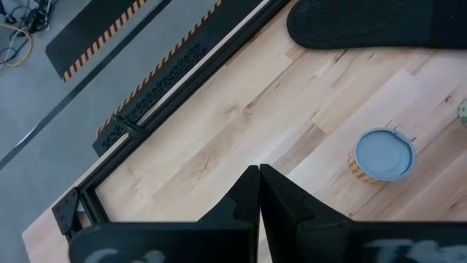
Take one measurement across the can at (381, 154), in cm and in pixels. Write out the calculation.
True size ≈ 6.6 cm
Opposite edges: (379, 127), (383, 181)
Size in the image = √((383 − 379)² + (181 − 127)²) = 54 px
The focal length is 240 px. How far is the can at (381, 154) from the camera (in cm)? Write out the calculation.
Distance from the camera = focal length × true size ÷ size in the image = 240 × 6.6 ÷ 54 = 29.3 cm
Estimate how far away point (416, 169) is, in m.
0.315
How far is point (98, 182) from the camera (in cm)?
45.2
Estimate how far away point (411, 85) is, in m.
0.344
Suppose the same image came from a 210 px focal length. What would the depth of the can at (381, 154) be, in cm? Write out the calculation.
Distance from the camera = focal length × true size ÷ size in the image = 210 × 6.6 ÷ 54 = 25.7 cm
